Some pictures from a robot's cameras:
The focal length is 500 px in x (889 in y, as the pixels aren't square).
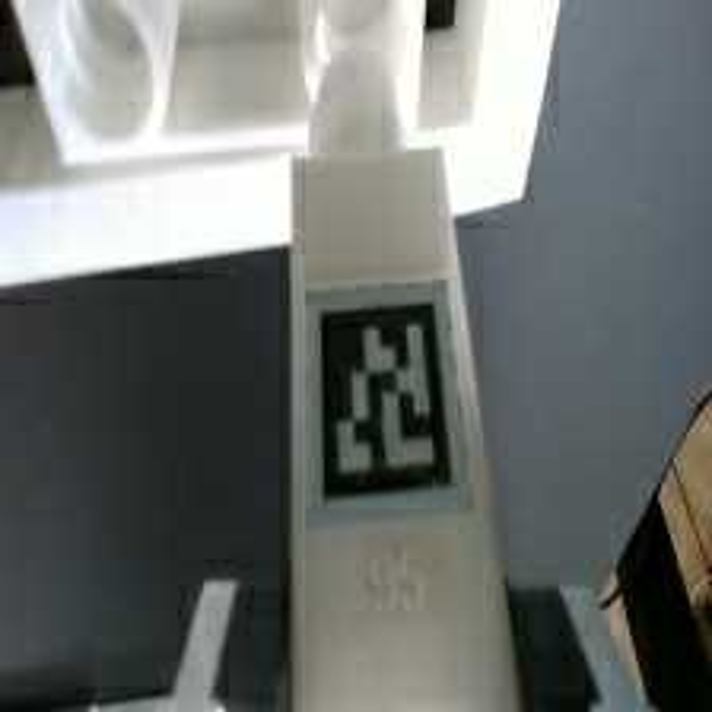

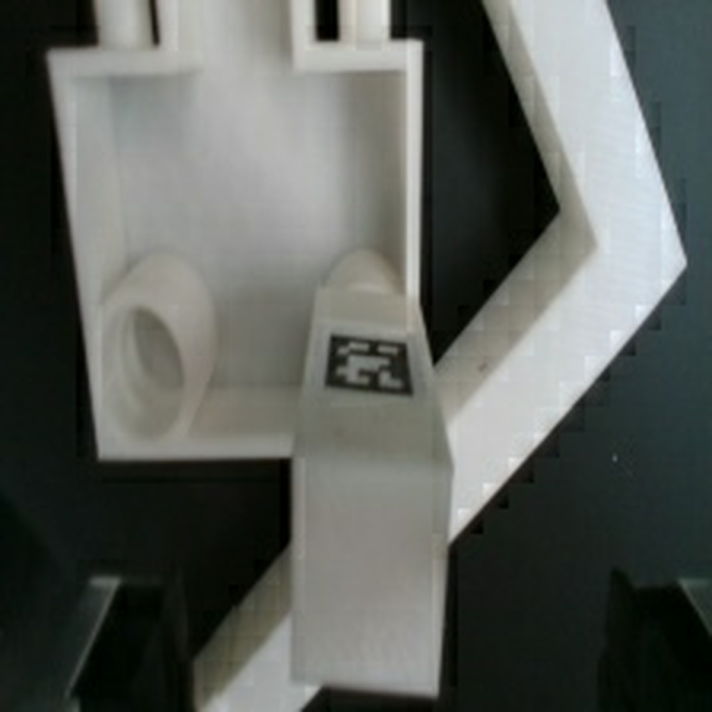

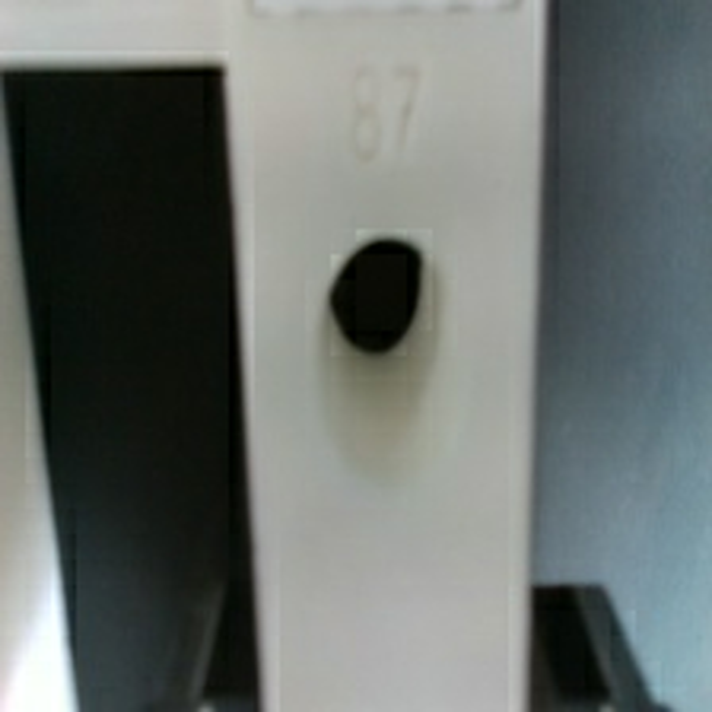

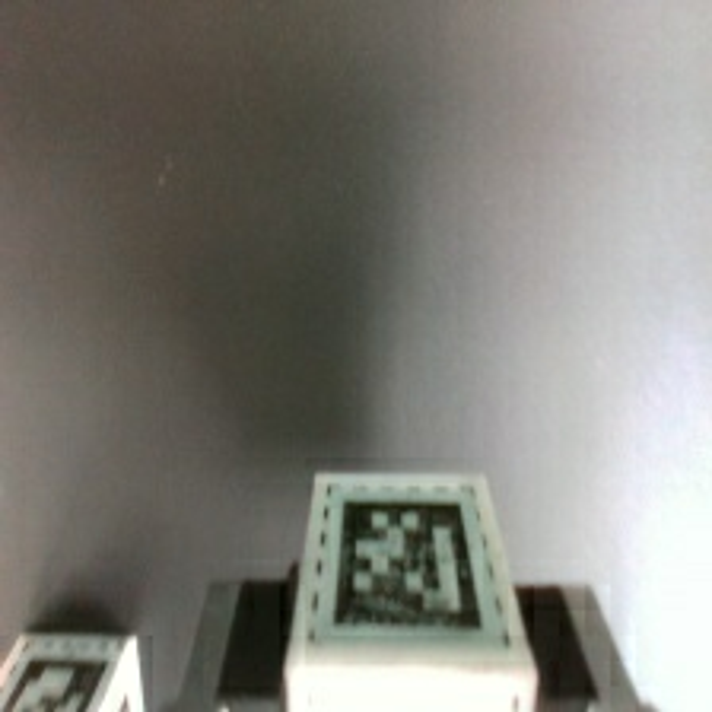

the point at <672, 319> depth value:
11 cm
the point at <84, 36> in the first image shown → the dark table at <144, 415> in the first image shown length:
12 cm
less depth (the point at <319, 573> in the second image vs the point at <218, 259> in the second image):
The point at <319, 573> in the second image
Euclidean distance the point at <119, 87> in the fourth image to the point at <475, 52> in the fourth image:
7 cm
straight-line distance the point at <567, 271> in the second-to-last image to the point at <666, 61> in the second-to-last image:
2 cm
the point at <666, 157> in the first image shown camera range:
21 cm
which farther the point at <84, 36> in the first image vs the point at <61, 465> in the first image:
The point at <61, 465> in the first image
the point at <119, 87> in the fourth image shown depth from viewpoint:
10 cm
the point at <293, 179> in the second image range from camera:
17 cm
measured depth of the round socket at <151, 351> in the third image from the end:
18 cm
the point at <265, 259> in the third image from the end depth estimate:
18 cm
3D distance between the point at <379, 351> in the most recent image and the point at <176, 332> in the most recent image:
5 cm
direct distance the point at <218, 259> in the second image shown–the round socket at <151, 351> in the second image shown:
3 cm
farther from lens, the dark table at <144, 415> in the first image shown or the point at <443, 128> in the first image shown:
The dark table at <144, 415> in the first image shown
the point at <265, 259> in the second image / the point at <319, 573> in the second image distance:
9 cm
